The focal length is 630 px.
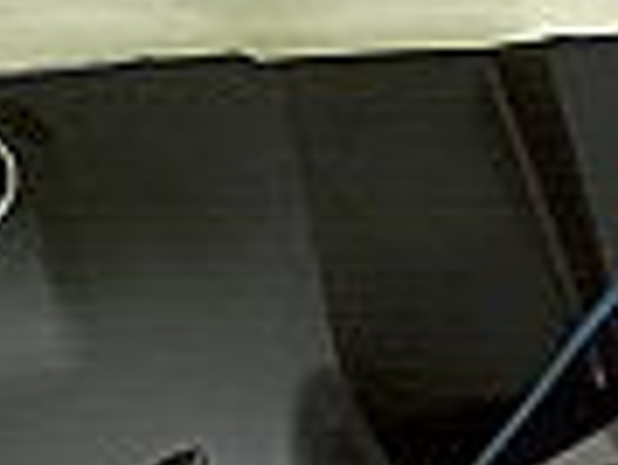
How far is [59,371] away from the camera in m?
0.31

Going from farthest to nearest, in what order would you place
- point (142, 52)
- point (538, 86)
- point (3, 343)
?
1. point (142, 52)
2. point (538, 86)
3. point (3, 343)

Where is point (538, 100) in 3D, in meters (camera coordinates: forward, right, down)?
(0.445, 0.161, -0.093)

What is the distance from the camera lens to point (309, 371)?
336mm

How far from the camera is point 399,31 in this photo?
2.371 ft

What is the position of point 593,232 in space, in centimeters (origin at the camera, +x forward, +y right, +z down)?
(42.3, 18.8, 0.0)

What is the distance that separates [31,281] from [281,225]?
131 mm

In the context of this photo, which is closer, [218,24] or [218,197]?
[218,197]

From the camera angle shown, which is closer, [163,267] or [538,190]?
[163,267]

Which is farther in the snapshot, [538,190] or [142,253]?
[538,190]

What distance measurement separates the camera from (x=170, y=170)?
0.34 metres

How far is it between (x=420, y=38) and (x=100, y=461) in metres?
0.59

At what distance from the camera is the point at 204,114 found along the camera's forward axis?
34.4 cm

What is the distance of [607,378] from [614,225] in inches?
3.94

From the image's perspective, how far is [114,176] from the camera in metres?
0.33

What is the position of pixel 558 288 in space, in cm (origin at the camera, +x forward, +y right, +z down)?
(43.9, 17.1, 3.8)

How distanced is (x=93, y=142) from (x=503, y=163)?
28.2 cm

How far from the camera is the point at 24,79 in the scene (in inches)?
12.49

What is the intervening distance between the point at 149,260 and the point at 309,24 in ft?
1.45

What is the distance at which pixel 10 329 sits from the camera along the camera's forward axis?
0.992 ft

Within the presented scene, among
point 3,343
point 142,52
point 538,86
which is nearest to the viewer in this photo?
point 3,343

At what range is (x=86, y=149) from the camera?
1.060 ft

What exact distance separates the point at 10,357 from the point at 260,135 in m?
0.17
